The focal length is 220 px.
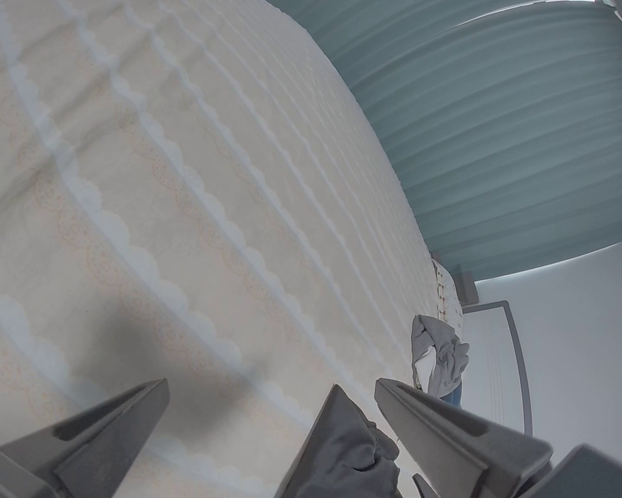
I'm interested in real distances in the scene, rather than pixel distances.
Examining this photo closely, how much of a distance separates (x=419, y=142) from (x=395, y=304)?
4.168ft

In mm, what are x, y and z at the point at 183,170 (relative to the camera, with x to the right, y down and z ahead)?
(-99, -65, 158)

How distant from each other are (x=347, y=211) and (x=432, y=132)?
1.309m

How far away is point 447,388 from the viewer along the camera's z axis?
49.9 centimetres

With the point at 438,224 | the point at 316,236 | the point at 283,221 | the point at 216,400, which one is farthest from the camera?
the point at 438,224

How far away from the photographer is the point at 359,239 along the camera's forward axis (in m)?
0.412

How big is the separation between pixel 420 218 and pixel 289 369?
5.448ft

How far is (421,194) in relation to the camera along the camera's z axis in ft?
4.948

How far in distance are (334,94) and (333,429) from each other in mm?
860

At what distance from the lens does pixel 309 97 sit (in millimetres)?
465

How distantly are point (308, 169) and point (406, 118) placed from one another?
1335mm

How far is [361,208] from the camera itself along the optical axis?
1.564 ft

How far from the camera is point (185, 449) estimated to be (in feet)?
0.304

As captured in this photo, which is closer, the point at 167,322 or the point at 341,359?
the point at 167,322

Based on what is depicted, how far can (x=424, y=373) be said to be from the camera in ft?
1.655

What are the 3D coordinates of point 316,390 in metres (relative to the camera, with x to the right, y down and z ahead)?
(0.010, 0.146, 0.209)

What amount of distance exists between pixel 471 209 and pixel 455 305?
2.335 ft

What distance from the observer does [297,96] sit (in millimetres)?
409

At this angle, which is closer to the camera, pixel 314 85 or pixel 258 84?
pixel 258 84

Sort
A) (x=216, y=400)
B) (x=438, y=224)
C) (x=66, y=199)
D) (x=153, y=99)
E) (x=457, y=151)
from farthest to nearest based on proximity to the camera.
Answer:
(x=438, y=224) > (x=457, y=151) > (x=153, y=99) > (x=216, y=400) > (x=66, y=199)

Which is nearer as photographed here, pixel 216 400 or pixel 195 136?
pixel 216 400

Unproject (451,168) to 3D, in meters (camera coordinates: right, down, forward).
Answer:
(0.921, -0.526, 1.346)

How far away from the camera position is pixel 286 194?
0.868 feet
